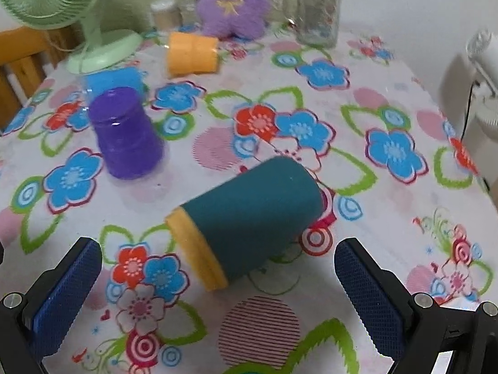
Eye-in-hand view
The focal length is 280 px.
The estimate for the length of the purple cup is 91 mm.
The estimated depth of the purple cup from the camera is 249 mm.
